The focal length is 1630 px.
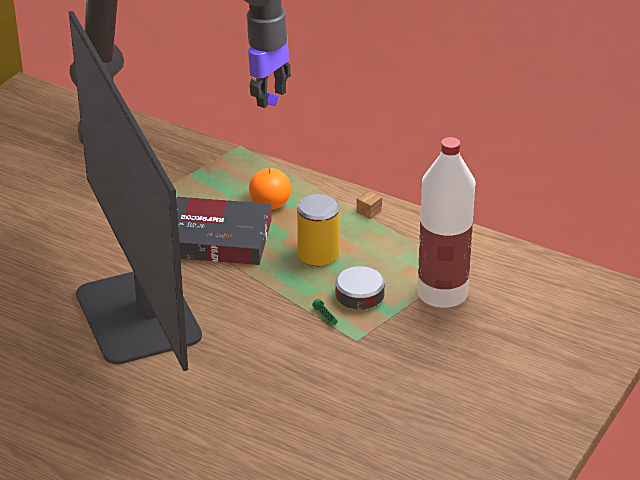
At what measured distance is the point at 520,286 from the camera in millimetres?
2839

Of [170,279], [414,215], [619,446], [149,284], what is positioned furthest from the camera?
[619,446]

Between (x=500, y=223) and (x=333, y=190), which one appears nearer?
(x=333, y=190)

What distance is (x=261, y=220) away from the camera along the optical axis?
293.1 centimetres

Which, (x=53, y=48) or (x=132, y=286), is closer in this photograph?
(x=132, y=286)

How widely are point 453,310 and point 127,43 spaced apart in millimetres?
2617

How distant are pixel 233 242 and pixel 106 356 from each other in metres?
0.337

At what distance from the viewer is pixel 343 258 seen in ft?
9.521

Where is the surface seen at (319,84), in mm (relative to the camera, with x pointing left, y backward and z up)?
(2, -4955, 473)

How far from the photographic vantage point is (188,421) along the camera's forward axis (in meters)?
2.573

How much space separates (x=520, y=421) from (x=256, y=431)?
416 millimetres

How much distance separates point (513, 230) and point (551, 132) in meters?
0.498

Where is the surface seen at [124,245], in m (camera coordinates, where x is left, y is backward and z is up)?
(0.327, -2.725, -0.009)

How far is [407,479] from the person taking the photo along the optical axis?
2.470 meters

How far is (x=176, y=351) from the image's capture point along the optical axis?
2.522 metres

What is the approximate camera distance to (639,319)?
2.767 meters

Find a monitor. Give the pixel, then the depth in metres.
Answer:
(134,223), 2.600 metres

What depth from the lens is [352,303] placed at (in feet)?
9.108
